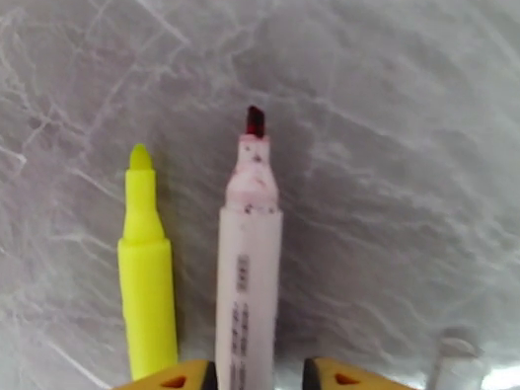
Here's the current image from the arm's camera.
**Question:** Rotate the picture so its left edge becomes the top. Is the white pen at (247, 283) now above or below the yellow pen at (146, 292)?
a. below
b. above
**Answer:** a.

**Question:** If you read the photo like a line of English text, does the yellow pen at (146, 292) come before or after the middle?
a. after
b. before
**Answer:** b.

